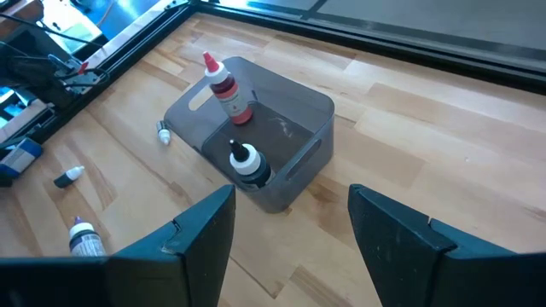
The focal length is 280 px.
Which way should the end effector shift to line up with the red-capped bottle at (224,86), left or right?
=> Left
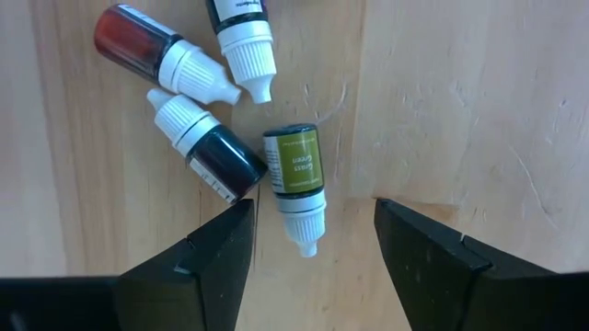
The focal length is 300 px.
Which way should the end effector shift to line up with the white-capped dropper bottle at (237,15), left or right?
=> Left
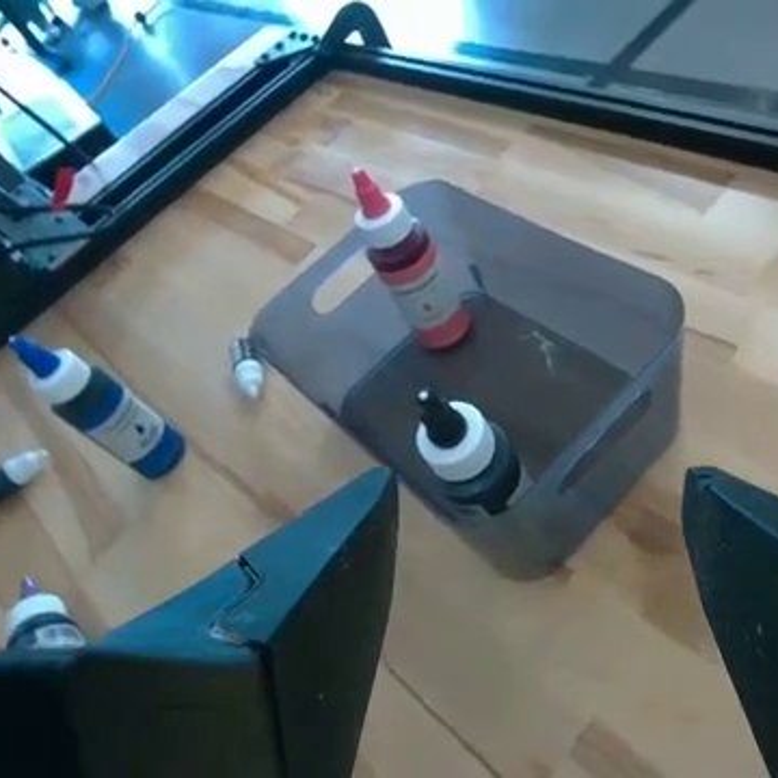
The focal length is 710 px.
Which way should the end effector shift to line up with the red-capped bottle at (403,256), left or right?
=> Left
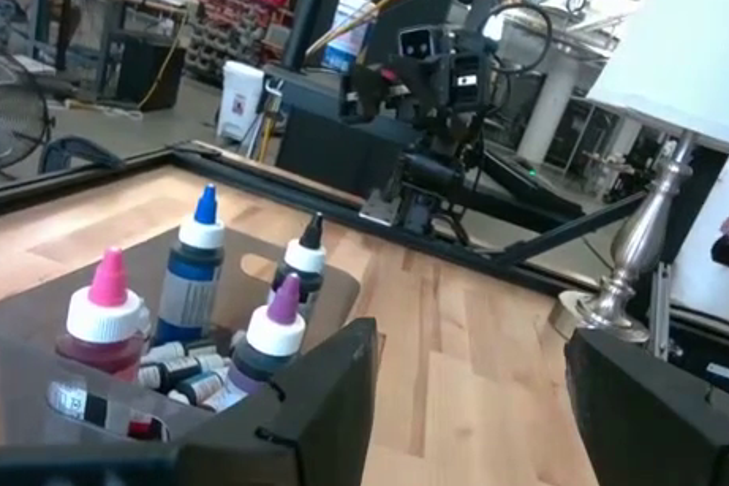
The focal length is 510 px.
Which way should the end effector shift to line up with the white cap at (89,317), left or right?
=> Left
